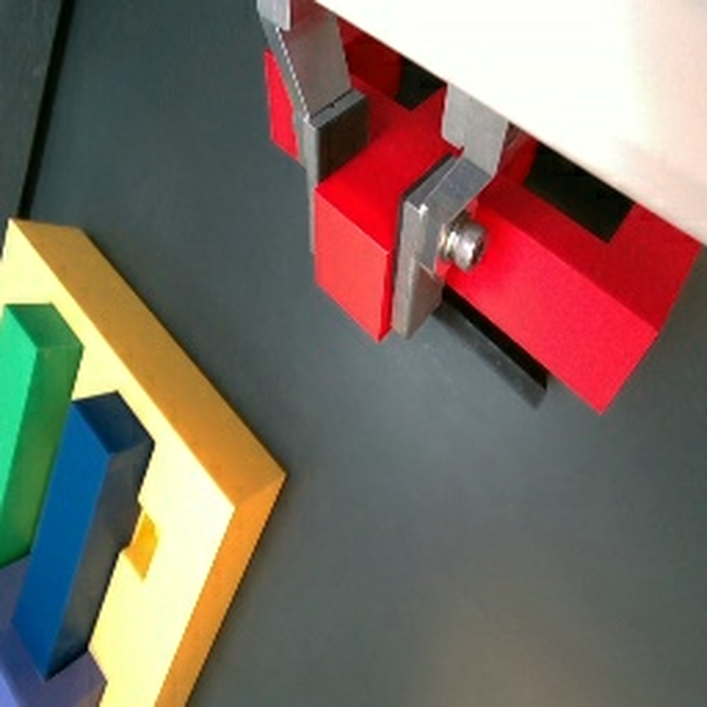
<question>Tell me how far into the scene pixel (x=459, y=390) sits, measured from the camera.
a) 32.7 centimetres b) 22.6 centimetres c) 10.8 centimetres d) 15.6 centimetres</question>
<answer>b)</answer>
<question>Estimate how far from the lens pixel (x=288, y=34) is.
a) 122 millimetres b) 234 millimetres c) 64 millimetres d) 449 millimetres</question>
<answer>a)</answer>
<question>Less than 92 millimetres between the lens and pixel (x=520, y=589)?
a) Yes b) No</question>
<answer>b)</answer>
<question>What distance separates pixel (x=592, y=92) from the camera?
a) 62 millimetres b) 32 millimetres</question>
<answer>a)</answer>
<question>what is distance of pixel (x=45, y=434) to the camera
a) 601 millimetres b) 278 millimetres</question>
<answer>b)</answer>
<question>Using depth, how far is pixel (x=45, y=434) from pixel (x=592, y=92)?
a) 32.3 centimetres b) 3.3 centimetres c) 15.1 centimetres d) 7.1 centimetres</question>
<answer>a)</answer>
